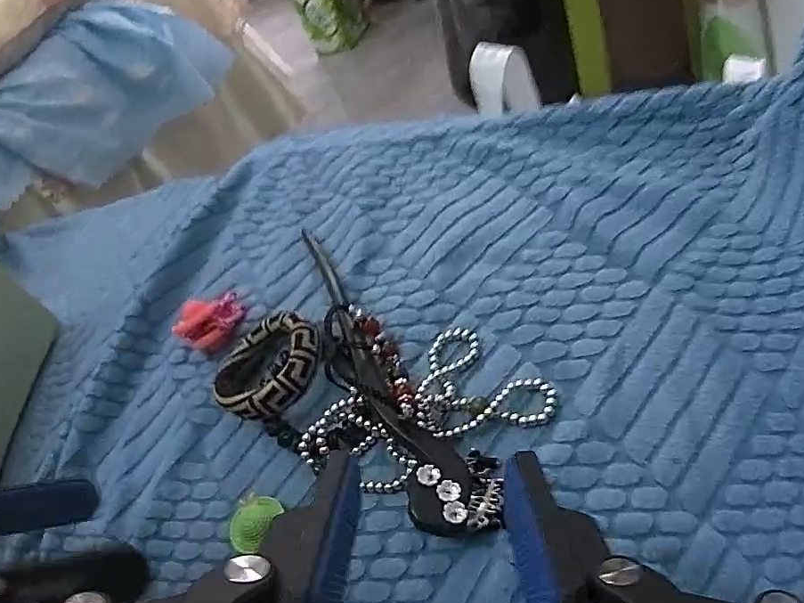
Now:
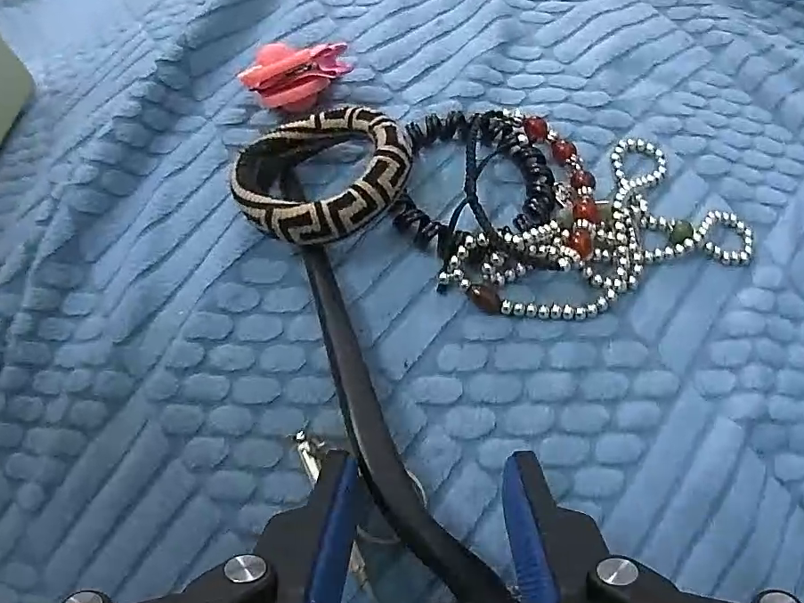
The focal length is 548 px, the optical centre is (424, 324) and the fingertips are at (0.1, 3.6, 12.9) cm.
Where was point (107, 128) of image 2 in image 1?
[97, 370]
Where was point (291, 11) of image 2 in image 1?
[218, 258]
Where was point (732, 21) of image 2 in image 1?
[574, 169]
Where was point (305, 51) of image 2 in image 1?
[215, 302]
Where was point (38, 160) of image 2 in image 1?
[64, 385]
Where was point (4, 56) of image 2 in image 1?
[29, 306]
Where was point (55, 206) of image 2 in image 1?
[69, 426]
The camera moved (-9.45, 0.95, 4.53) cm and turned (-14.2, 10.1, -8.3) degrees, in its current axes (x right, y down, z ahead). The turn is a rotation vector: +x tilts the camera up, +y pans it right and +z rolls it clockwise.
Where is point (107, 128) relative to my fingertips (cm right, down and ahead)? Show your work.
Same point in image 1: (97, 370)
Lens distortion: too large to triangulate
Estimated depth ≈ 16.3 cm
Right of the camera ≈ -11.4 cm
Down from the camera ≈ -7.0 cm
From the fingertips = (right, down, depth) − fingertips = (-11.4, -7.0, 16.3) − (0.1, 3.6, 12.9) = (-11.5, -10.6, 3.4) cm
Between the fingers? no
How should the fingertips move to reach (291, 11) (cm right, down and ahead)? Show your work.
Same point in image 1: (218, 258)
Lens distortion: large, but it has little effect on this depth
Corrected for the turn = (218, 258) rotated by (14.2, -10.1, 8.3) degrees = (102, 57)
Disparity in x = 102 − 291 = -189 px
Pixels from centre = 102 − 424 = -322 px
Depth = (focal length × move right − pixels from centre × move ahead) ÷ disparity = (548 × (-9.45) − (-322) × 4.53) ÷ (-189) = (-5178.6 − (-1458.66)) ÷ (-189) = -3719.94 ÷ (-189) = 19.7 cm
Right of the camera ≈ -5.6 cm
Down from the camera ≈ -13.1 cm
From the fingertips = (right, down, depth) − fingertips = (-5.6, -13.1, 19.7) − (0.1, 3.6, 12.9) = (-5.7, -16.7, 6.8) cm
Between the fingers? no
